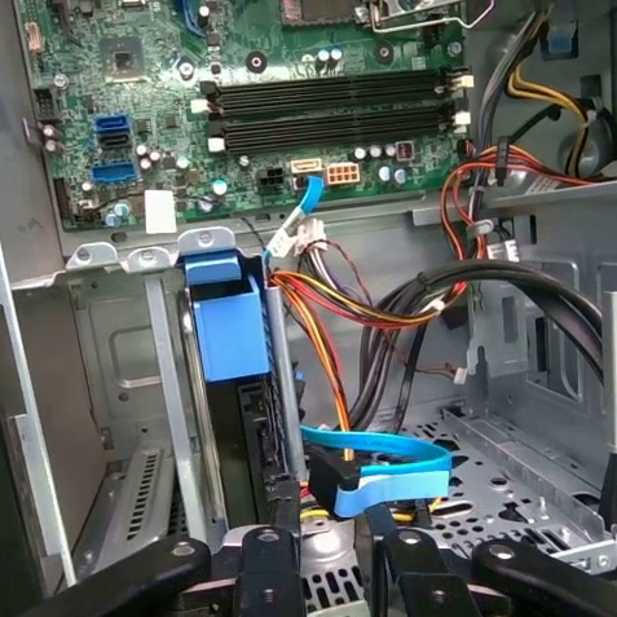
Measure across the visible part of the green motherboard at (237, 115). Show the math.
Physical size ≈ 23.7 cm
Endpoints: (36, 115), (453, 115)
Apparent size = 453 - 36 = 417 px
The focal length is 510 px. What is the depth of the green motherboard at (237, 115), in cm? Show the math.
Depth = focal length · physical size / apparent size = 510 · 23.7 / 417 = 29.0 cm
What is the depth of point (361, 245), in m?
0.333
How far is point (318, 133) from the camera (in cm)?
30.0
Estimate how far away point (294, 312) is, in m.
0.275
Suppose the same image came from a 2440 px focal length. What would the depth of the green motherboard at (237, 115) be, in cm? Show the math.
Depth = focal length · physical size / apparent size = 2440 · 23.7 / 417 = 138.7 cm
